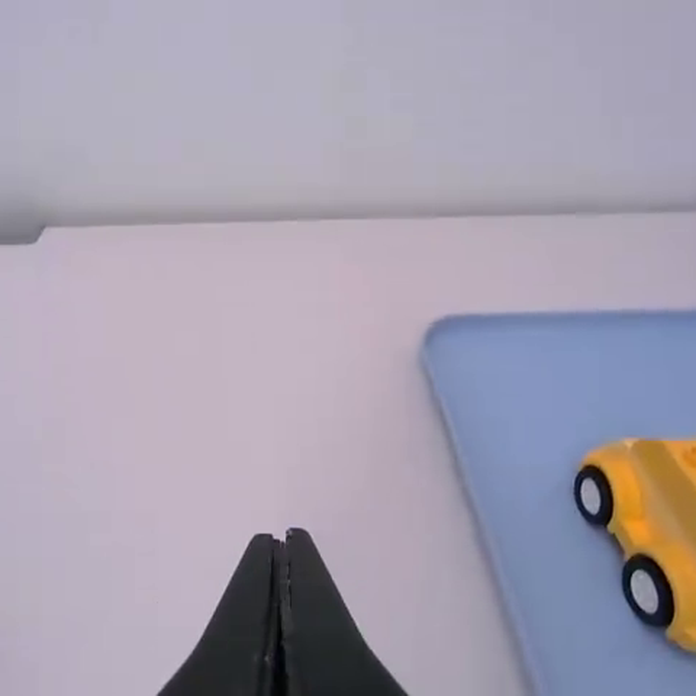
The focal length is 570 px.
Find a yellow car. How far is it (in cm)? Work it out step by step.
Position in the image: (661, 493)
Edges: (656, 440), (656, 625)
Span in pixels = 625 - 440 = 185 px
Actual span ≈ 7.8 cm
Distance from the camera = focal length * actual span / span in pixels = 570 * 7.8 / 185 = 24.0 cm
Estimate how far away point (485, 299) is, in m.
0.44
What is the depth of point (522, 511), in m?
0.29
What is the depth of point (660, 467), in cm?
24.8
